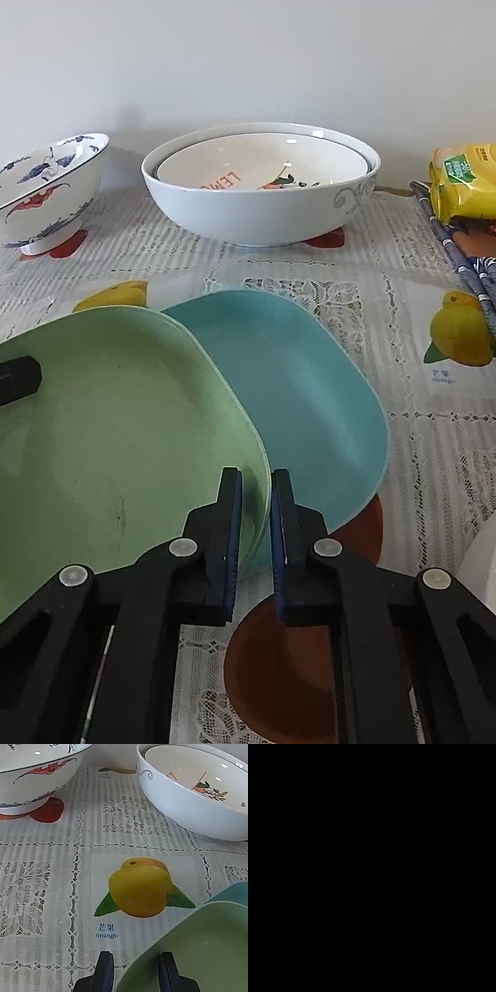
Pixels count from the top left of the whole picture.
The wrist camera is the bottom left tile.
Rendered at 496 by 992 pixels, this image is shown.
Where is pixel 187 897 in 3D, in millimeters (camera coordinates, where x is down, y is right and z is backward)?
(26, 57, -206)

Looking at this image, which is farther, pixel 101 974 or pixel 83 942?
pixel 83 942

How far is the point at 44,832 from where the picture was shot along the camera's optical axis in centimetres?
23.5

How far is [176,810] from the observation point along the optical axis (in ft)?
0.748

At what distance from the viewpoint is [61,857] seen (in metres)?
0.215

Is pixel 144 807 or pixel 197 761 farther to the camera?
pixel 197 761

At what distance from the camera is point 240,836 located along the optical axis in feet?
0.781

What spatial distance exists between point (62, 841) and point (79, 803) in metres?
0.071

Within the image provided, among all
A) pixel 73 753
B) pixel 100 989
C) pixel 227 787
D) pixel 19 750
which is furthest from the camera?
pixel 227 787

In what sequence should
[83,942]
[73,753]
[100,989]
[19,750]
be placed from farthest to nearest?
[19,750]
[73,753]
[83,942]
[100,989]

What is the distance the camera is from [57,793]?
0.287 m

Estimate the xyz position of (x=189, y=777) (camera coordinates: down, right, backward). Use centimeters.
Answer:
(-13.9, 9.6, -33.1)

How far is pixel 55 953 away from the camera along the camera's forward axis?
0.515 feet

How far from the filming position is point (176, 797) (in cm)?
21.4

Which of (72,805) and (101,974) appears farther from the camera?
(72,805)

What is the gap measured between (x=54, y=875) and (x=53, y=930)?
2.06 inches

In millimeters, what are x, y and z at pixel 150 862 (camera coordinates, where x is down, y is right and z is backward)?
(-5, 25, -222)

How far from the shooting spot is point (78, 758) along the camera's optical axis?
210mm

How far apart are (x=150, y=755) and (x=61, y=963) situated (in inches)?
10.37

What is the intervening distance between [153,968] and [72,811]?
205mm

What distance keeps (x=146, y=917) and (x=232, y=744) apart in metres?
0.348

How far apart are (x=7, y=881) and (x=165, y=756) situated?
26.3 cm

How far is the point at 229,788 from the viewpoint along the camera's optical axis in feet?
1.056
